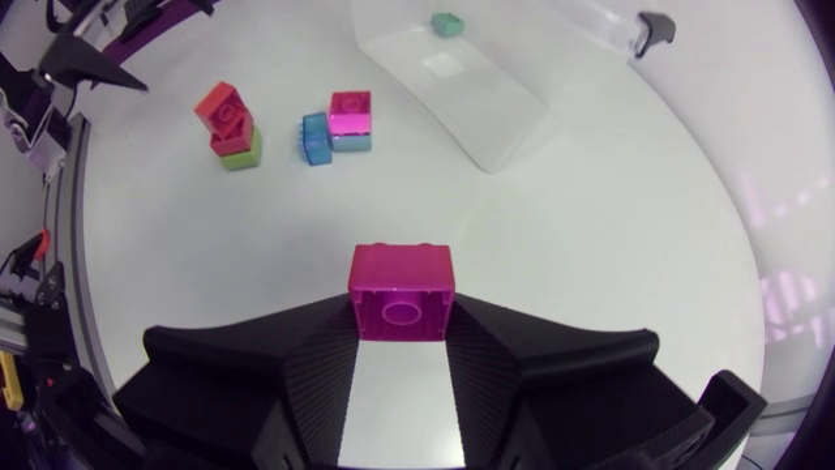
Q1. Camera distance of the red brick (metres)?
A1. 0.089 meters

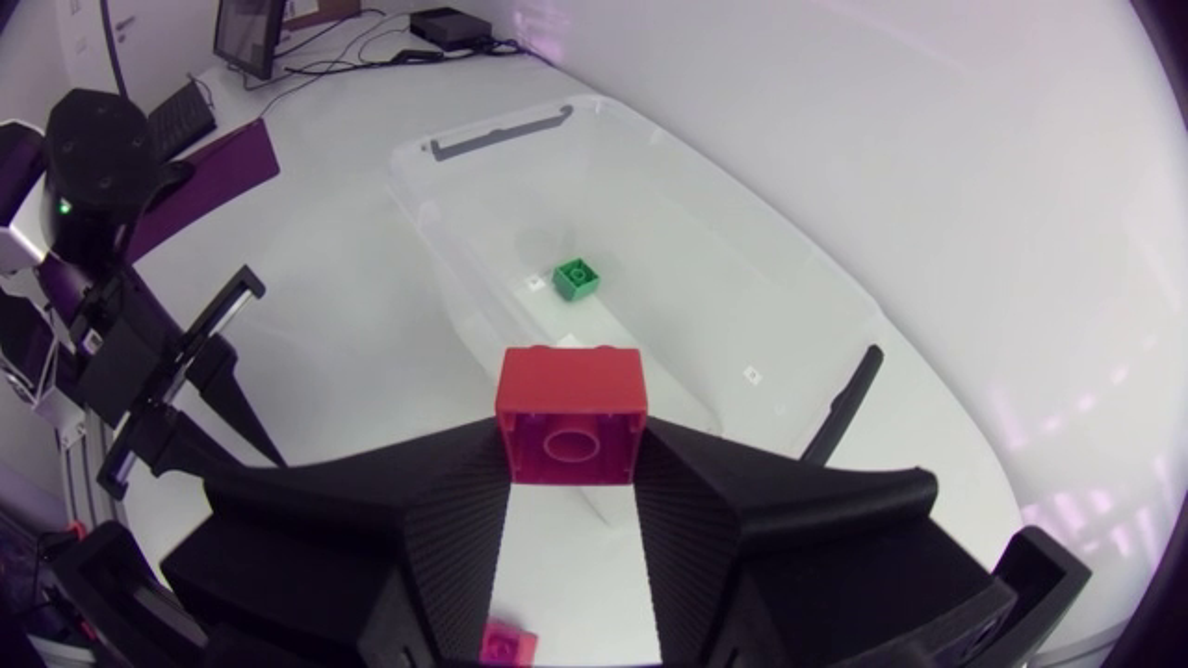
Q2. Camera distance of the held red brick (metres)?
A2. 0.092 meters

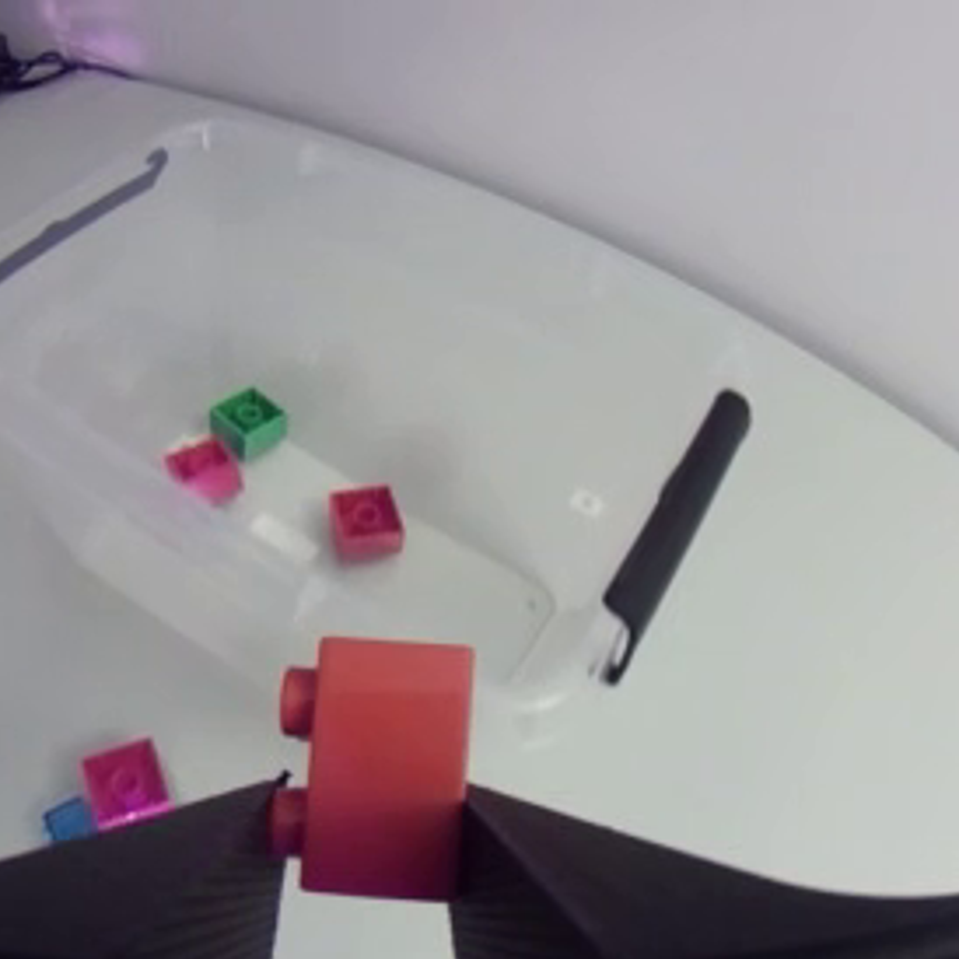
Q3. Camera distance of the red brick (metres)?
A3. 0.101 meters

